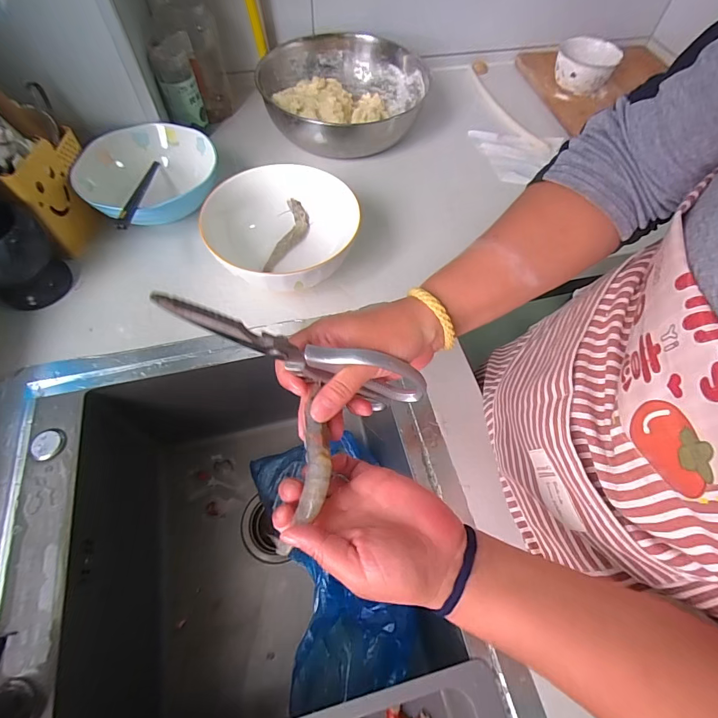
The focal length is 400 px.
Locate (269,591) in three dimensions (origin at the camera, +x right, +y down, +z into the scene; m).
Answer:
(-0.133, 0.344, 0.586)

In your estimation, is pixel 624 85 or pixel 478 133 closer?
pixel 478 133

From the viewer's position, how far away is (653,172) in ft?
0.904

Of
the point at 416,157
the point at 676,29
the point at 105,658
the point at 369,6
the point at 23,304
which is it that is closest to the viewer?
the point at 105,658

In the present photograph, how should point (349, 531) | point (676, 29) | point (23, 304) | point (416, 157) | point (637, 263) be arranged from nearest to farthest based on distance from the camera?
1. point (349, 531)
2. point (637, 263)
3. point (23, 304)
4. point (416, 157)
5. point (676, 29)

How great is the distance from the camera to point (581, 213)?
29.1 centimetres

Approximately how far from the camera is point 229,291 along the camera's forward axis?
0.559 metres

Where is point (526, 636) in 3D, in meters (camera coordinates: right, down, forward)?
(0.099, 0.164, 0.234)

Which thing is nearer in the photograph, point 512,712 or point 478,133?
point 512,712

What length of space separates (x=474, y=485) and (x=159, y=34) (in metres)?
0.892

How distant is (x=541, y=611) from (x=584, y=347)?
6.98 inches

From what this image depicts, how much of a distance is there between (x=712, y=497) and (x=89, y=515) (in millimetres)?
667

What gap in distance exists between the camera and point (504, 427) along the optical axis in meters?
0.374

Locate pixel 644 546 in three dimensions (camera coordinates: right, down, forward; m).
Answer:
(0.177, 0.117, 0.246)

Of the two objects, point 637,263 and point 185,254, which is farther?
point 185,254

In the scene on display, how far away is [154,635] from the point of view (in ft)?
1.679

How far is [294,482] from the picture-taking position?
29.5cm

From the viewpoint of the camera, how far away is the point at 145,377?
0.496 metres

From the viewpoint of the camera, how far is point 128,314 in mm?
535

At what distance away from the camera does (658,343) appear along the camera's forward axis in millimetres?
203

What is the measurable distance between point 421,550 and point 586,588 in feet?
0.348

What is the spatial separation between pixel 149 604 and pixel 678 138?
72.7 centimetres

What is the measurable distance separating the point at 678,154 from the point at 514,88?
78.5cm
